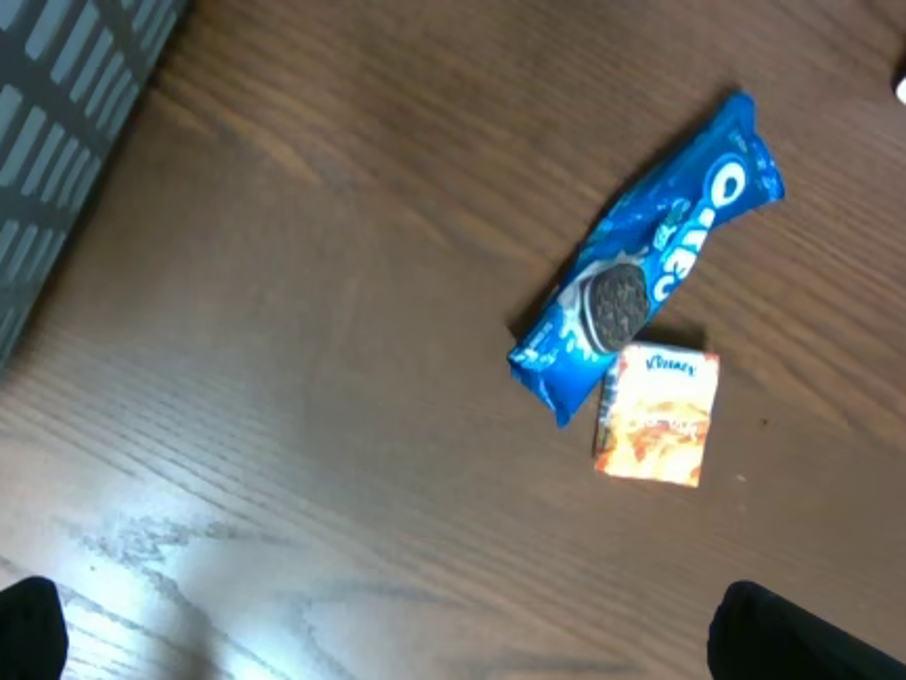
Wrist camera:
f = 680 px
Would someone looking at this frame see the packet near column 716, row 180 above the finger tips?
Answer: yes
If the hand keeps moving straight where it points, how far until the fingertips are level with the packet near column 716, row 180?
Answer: 276 millimetres
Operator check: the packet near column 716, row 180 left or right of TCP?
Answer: right
